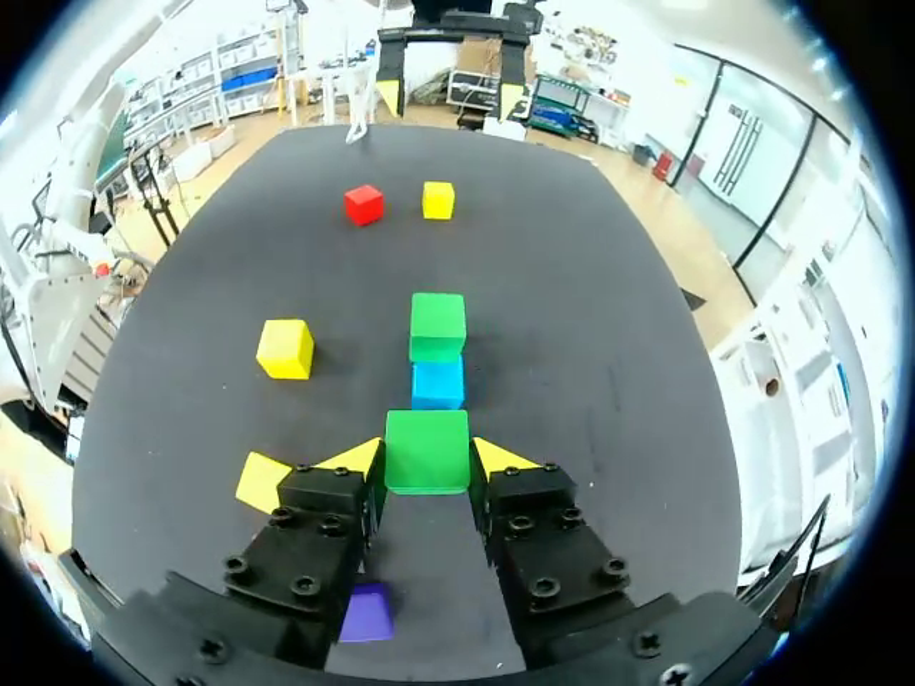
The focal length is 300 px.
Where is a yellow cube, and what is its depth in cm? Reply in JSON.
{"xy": [288, 343], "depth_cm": 17.8}
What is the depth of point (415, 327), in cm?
16.2
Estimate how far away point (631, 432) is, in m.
0.20
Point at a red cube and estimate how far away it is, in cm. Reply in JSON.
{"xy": [363, 200], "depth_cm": 27.7}
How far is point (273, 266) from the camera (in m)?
0.25
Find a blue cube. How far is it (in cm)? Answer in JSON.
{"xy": [436, 382], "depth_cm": 17.8}
